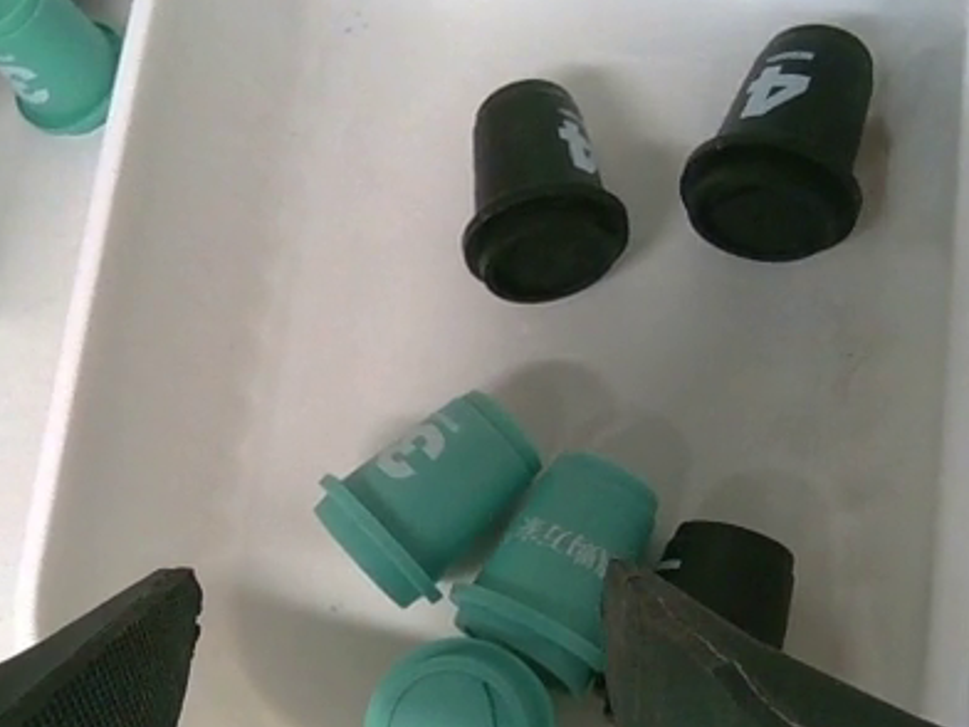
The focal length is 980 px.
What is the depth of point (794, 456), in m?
0.209
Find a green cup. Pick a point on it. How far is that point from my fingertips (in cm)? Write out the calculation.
Where the fingertips would meet: pixel (360, 596), depth ≈ 14.9 cm
Green cup: pixel (58, 58), depth ≈ 26.0 cm
Forward = object depth - fingertip depth = 26.0 - 14.9 = 11.1 cm
Right of the fingertips ≈ -8.6 cm
Down from the fingertips ≈ -13.1 cm
Distance = sqrt(forward^2 + right^2 + down^2) = sqrt(11.1^2 + (-8.6)^2 + (-13.1)^2) = 19.2 cm
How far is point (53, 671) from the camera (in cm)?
10.1
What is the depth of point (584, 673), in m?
0.186
